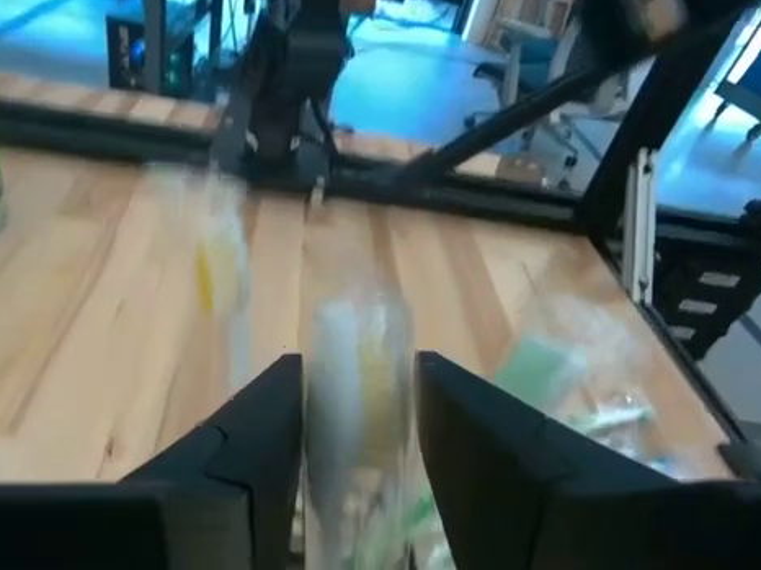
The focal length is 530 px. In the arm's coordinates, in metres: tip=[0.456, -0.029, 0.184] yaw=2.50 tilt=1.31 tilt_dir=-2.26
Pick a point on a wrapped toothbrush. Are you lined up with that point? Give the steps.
Wrapped toothbrush: at (360, 350)
Spot straight below the gripper: (364, 373)
Offset right in the picture ≈ -0.003 m
Offset up in the picture ≈ -0.006 m (measured in the arm's xy plane; from this camera angle, the point appears above the landing spot)
Picture right, in the arm's axes = (cos(yaw), sin(yaw)) = (cos(2.50), sin(2.50)) = (-0.801, 0.598)
Picture up, in the arm's axes = (-sin(yaw), cos(yaw)) = (-0.598, -0.801)
Move = offset right × picture right + offset up × picture up = -0.003 × (-0.801, 0.598) + (-0.006) × (-0.598, -0.801) = (0.006, 0.003) m
Target = tip + move = (0.456, -0.029) + (0.006, 0.003) = (0.462, -0.026) m
Distance to move = √(0.006² + 0.003²) = 0.007 m
Lined up (within 0.02 m)? 0.007 < 0.02, so yes
